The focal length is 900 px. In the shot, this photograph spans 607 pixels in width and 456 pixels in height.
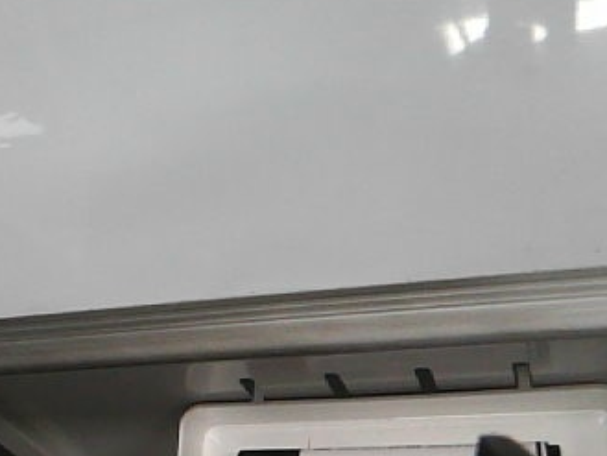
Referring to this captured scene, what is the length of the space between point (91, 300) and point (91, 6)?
0.093 m

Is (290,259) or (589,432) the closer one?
(290,259)

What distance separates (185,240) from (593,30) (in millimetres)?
129

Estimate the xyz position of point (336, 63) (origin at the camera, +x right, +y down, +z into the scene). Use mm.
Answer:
(9, -46, 256)

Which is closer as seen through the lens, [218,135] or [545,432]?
[218,135]

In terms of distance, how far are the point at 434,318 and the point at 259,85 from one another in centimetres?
8.4

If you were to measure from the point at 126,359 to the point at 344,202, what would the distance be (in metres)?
0.090

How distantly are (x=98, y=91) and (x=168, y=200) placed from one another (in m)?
0.039

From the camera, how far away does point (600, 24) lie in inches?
9.44

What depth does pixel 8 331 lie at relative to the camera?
0.304 m

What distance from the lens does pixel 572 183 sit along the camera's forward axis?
0.250 m

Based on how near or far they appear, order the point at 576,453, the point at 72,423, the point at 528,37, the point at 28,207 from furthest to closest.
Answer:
the point at 72,423 → the point at 576,453 → the point at 28,207 → the point at 528,37

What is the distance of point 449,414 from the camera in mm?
403

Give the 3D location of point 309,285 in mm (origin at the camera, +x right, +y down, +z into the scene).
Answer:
(2, 17, 274)

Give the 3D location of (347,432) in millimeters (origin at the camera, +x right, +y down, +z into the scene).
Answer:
(20, 94, 413)

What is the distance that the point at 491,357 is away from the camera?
37.7 centimetres

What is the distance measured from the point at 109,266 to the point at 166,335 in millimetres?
29

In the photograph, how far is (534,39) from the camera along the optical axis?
9.60 inches

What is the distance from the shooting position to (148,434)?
0.470m

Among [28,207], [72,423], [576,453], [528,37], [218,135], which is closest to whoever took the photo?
[528,37]

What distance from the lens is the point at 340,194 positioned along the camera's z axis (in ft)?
0.870

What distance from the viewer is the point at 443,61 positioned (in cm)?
25.0

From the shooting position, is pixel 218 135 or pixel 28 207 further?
pixel 28 207
